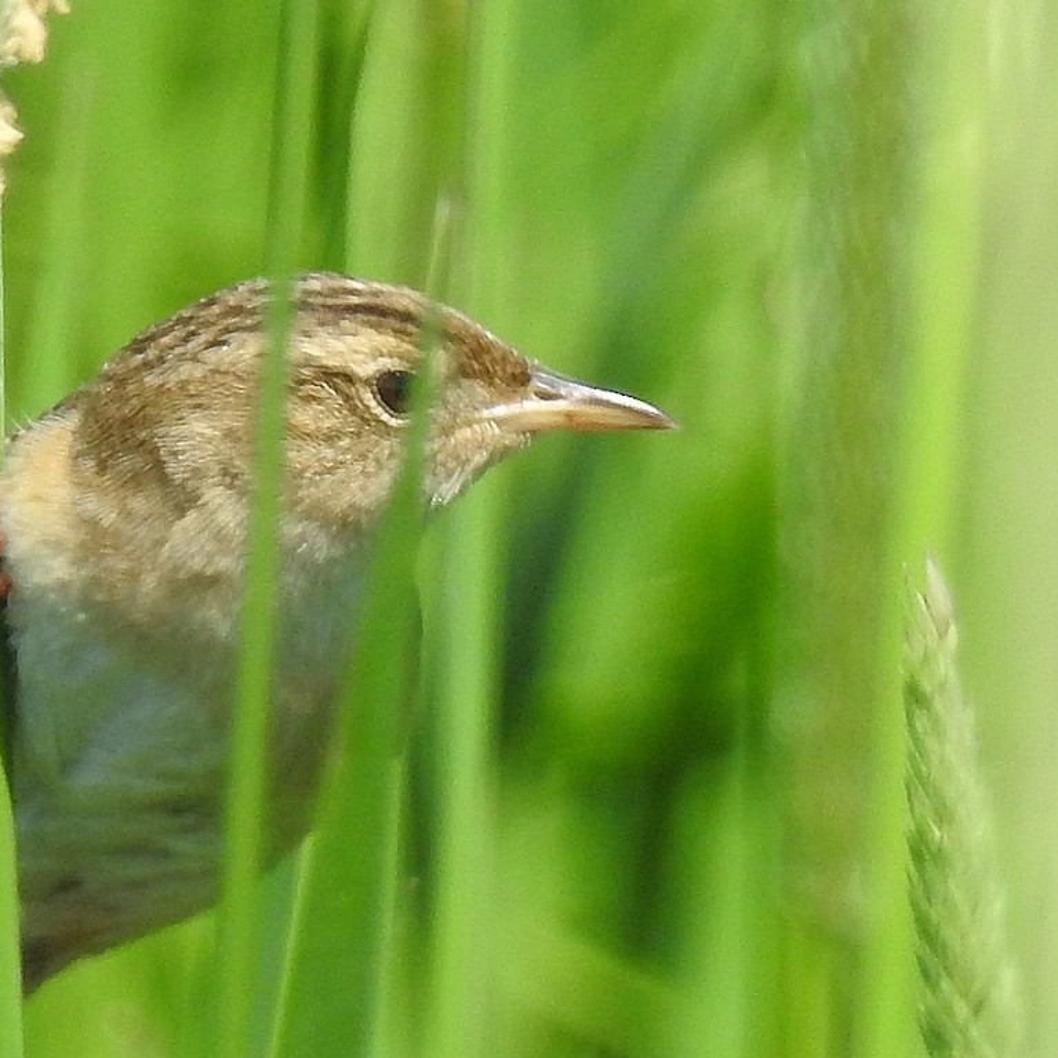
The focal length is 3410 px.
Question: How far into the scene is the bird, counting from the camera?
Options: 0.726 m | 0.494 m | 0.336 m | 0.229 m
Answer: 0.229 m

